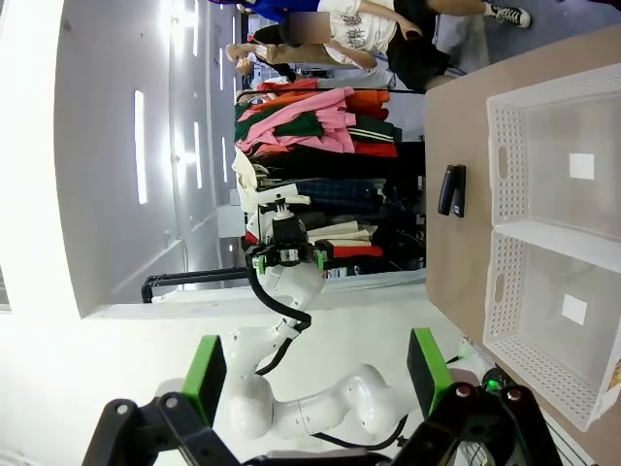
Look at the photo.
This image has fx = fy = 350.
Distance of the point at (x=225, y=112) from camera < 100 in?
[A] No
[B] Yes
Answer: A
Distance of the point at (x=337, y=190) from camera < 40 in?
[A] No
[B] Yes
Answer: A
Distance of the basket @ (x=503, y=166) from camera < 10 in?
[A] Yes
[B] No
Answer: B
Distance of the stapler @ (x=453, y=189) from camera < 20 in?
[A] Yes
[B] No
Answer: B
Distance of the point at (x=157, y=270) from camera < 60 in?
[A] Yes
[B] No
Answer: B
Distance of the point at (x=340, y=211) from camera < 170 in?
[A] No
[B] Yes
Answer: B
